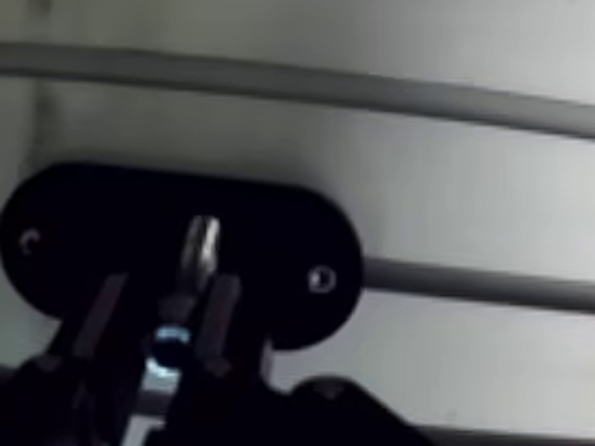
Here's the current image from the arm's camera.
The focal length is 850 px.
**Question:** Work out how far the spot at <521, 392> is from the camera's viewpoint. A rough figure will do.
**Answer:** Judging by eye, the spot at <521, 392> is 9in from the camera.

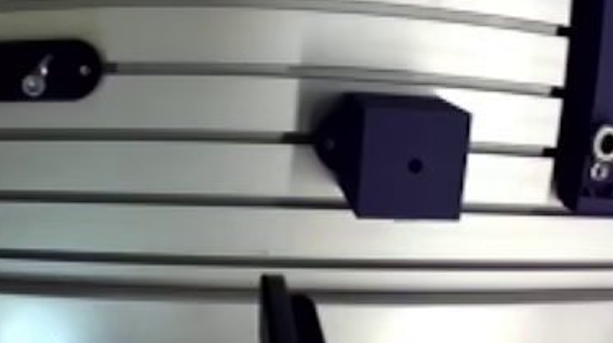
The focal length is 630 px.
**Question:** Work out how far the spot at <486, 276> is from the camera's viewpoint. A rough figure will do.
**Answer:** Judging by eye, the spot at <486, 276> is 21in from the camera.

